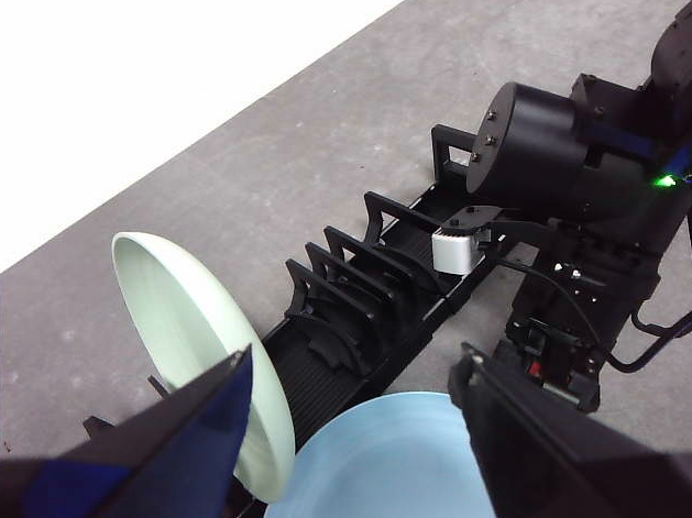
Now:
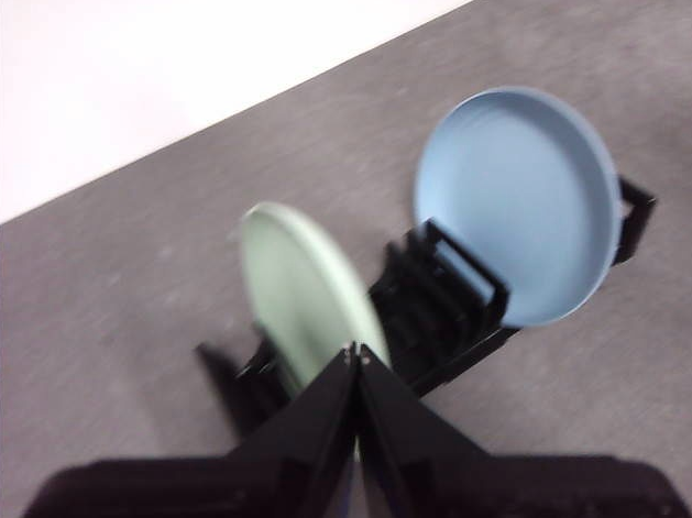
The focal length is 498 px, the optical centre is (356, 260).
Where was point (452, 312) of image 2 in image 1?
[361, 314]
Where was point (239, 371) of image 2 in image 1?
hidden
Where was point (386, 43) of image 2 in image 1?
[279, 86]
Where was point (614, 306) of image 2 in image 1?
hidden
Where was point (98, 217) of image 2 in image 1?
out of view
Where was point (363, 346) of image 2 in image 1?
on the gripper
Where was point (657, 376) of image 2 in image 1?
hidden
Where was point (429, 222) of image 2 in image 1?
[328, 231]
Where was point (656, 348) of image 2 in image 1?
hidden
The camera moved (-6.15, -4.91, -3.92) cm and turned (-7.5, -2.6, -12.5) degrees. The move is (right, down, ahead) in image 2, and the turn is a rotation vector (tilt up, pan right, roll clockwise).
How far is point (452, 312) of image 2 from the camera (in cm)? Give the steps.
In image 1: (361, 314)
Lens distortion: small
Corrected for the turn = (361, 314) rotated by (7.5, 2.6, 12.5) degrees = (379, 251)
Disparity in x = 379 - 452 = -73 px
Pixels from centre = 379 - 356 = 23 px
Depth = (focal length * move right - pixels from centre * move ahead) / disparity = (498 * (-6.15) - 23 * (-3.92)) / (-73) = (-3062.7 - (-90.16)) / (-73) = -2972.54 / (-73) = 40.7 cm
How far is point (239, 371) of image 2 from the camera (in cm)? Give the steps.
In image 1: hidden, so can't triangulate
Depth ≈ 45.5 cm
